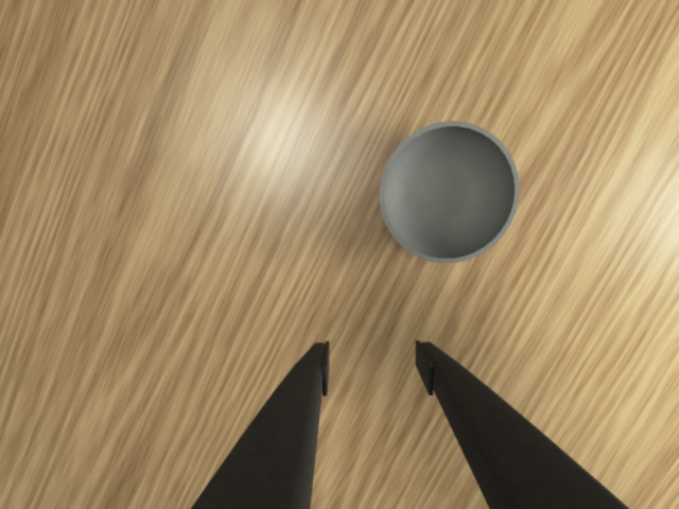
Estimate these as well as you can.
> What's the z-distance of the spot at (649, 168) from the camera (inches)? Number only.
10.4
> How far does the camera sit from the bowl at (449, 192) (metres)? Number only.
0.260
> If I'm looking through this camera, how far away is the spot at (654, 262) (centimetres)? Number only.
27.4
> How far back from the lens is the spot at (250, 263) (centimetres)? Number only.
26.9
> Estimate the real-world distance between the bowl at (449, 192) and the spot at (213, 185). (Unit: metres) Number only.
0.157
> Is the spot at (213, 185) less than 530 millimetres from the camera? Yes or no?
Yes.
